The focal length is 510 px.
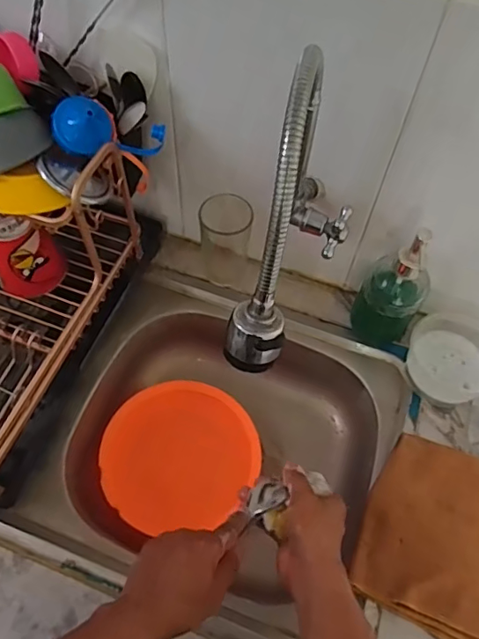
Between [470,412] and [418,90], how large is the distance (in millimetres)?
397

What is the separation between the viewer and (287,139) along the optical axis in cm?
34.4

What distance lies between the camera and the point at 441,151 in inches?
19.97

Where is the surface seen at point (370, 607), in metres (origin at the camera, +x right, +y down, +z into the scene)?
(0.137, 0.302, 0.536)

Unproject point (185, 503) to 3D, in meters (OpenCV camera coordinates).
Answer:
(-0.071, 0.242, 0.672)

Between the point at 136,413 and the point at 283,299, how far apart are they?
0.857ft

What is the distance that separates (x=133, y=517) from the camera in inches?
25.60

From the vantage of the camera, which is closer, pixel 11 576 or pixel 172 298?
pixel 11 576

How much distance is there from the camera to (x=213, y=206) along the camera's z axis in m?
0.659

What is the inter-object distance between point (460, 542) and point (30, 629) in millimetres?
459

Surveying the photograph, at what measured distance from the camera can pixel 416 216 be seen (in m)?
0.580

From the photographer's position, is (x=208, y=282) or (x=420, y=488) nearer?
(x=420, y=488)

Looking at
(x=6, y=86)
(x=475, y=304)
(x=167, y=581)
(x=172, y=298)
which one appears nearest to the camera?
(x=167, y=581)

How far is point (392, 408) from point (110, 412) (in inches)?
14.74

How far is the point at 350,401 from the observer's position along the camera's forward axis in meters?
0.714

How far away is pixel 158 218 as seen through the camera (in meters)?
0.759

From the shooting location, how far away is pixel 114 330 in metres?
0.690

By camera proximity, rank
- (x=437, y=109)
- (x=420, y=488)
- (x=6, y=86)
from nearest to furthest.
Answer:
(x=437, y=109), (x=6, y=86), (x=420, y=488)

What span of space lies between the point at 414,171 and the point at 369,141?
0.190 feet

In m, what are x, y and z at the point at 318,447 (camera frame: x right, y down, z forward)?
(0.114, 0.185, 0.742)

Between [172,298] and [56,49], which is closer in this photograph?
[56,49]

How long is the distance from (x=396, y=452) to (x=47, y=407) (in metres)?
0.417

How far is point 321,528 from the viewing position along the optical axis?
1.532ft
